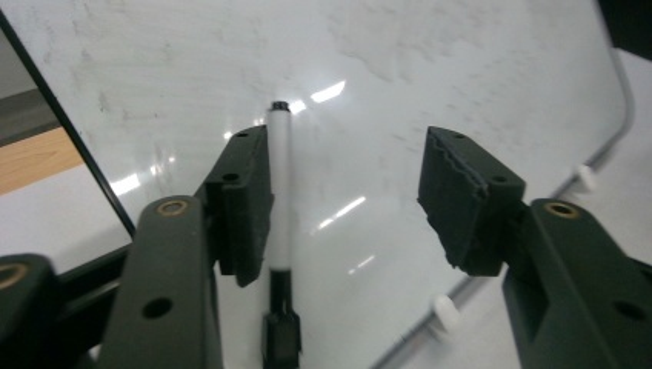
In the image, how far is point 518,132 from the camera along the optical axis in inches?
9.24

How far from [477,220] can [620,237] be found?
0.870 feet

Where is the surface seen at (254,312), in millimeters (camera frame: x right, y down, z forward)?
(-32, 57, 149)

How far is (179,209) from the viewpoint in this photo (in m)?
0.077

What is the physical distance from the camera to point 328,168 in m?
0.171

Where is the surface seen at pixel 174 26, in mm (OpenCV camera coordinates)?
(-67, -70, 147)

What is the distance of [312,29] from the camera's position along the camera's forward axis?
0.571 feet

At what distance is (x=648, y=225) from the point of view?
0.885 feet

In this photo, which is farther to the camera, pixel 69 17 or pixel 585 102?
pixel 585 102

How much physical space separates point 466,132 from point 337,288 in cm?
12.8

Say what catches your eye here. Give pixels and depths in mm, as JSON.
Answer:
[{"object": "board", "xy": [383, 77], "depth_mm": 190}, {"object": "black cap", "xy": [282, 339], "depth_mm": 143}]

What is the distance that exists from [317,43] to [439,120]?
8.7 centimetres

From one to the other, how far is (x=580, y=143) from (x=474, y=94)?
12.0 centimetres

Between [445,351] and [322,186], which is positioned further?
[445,351]

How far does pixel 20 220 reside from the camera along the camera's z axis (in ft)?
0.845

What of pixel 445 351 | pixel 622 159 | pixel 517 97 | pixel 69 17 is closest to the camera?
pixel 69 17

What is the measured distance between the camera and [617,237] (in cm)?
26.1

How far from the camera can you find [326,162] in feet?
0.560
